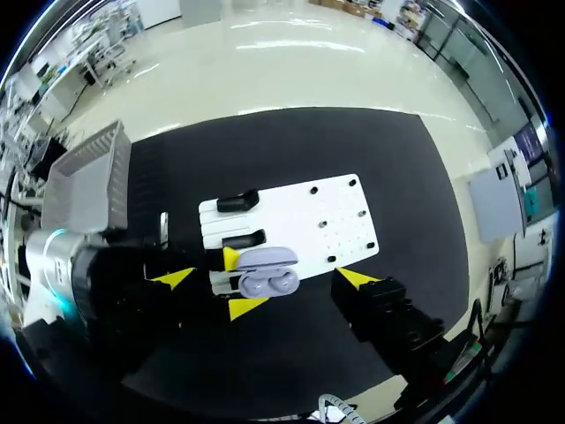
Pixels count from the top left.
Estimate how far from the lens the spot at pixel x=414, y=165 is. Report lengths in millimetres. 365 mm
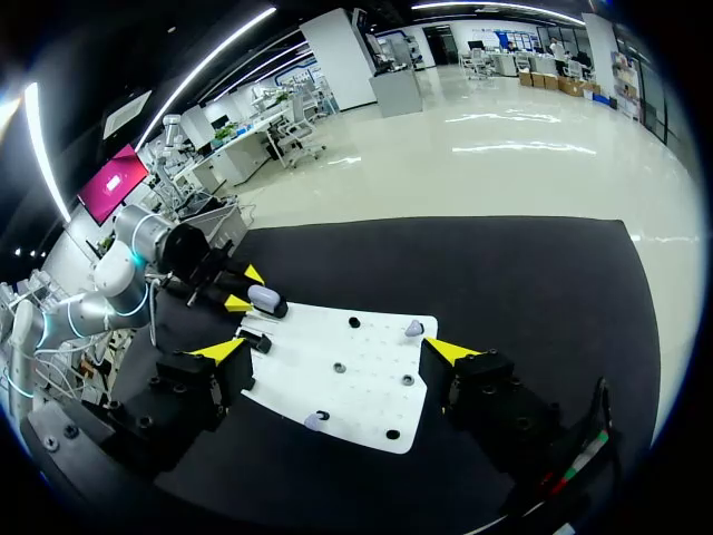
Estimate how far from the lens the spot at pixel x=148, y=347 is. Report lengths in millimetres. 422 mm
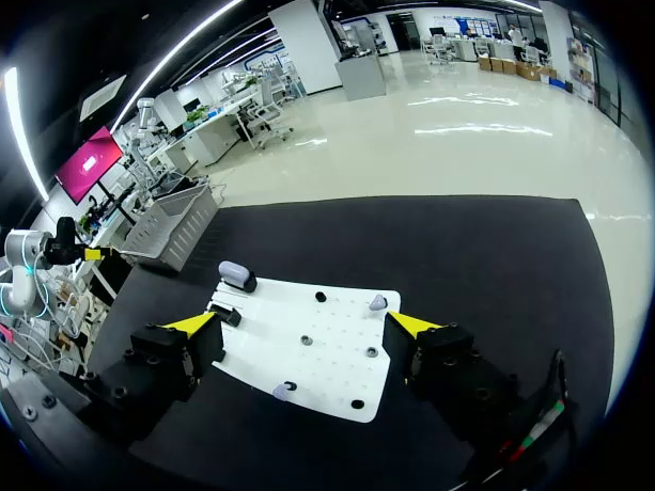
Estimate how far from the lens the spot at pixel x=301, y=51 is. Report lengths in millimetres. 3405 mm
